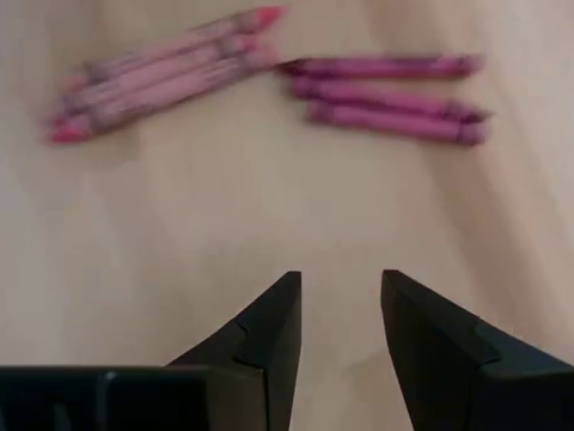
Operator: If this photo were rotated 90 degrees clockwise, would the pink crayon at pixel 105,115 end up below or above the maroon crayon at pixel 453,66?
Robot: Above.
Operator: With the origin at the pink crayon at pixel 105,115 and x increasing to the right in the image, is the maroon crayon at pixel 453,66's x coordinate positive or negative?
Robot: Positive.
